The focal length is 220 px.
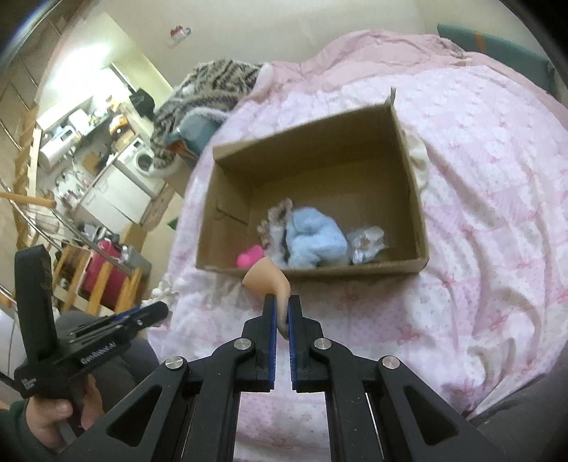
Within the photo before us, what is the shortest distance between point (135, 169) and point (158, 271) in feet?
5.752

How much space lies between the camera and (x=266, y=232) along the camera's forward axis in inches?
13.61

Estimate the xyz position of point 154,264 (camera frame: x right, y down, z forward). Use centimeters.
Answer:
(-107.5, 15.5, 160.8)

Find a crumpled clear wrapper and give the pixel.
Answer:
(365,240)

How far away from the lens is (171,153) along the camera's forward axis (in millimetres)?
783

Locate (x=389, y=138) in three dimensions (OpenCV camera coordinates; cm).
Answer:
(14.4, -14.5, 24.2)

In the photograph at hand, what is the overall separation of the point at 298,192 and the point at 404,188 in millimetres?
171

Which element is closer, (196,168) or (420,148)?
(420,148)

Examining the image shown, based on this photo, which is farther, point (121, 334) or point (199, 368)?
point (121, 334)

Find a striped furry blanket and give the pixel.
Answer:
(209, 89)

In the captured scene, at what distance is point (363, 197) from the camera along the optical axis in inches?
11.49

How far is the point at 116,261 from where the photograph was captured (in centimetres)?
125.9

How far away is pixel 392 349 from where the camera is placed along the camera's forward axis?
188mm

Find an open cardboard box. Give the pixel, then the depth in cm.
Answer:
(378, 177), 28.5 cm

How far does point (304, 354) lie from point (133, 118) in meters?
3.515

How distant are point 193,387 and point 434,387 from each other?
203 millimetres

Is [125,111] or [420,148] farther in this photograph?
[125,111]

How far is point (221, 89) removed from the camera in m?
0.729

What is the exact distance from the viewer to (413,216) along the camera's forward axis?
0.705ft

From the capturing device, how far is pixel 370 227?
0.275 metres

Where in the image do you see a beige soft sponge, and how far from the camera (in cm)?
(266,280), 13.0 cm

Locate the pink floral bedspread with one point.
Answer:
[496,177]
